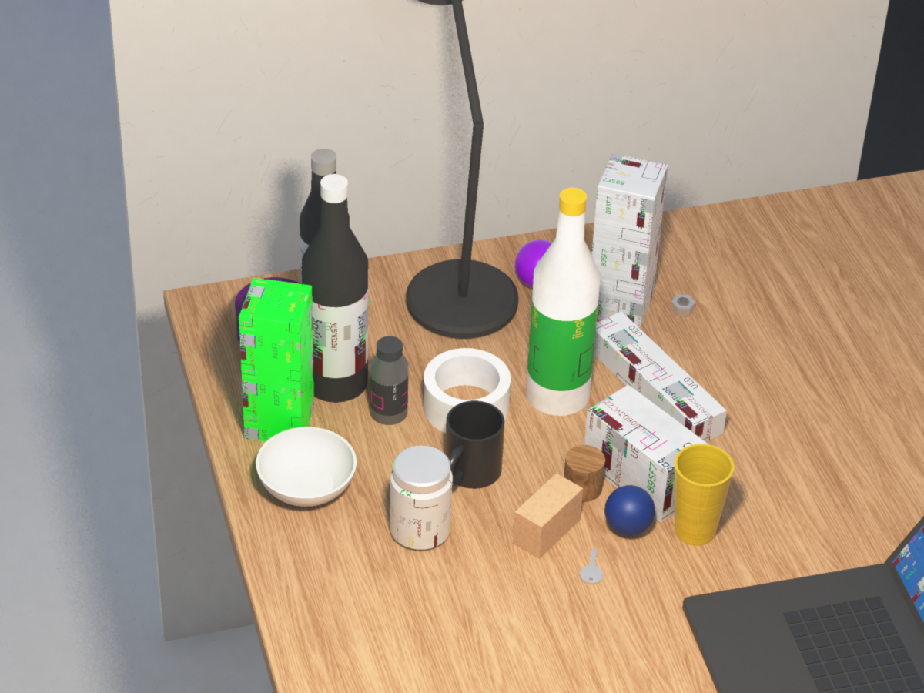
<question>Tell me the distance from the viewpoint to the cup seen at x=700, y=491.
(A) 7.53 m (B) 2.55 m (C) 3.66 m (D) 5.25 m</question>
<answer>(B) 2.55 m</answer>
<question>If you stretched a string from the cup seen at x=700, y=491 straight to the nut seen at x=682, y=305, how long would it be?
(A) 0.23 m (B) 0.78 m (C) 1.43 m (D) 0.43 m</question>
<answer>(D) 0.43 m</answer>
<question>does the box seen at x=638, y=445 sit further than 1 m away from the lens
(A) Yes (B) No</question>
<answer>(A) Yes</answer>
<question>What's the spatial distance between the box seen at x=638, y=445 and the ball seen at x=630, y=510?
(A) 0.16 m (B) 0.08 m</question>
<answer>(B) 0.08 m</answer>
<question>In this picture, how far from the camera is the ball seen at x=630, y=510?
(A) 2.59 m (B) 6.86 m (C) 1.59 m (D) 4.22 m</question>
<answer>(A) 2.59 m</answer>
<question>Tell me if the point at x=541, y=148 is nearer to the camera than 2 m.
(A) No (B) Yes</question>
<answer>(A) No</answer>
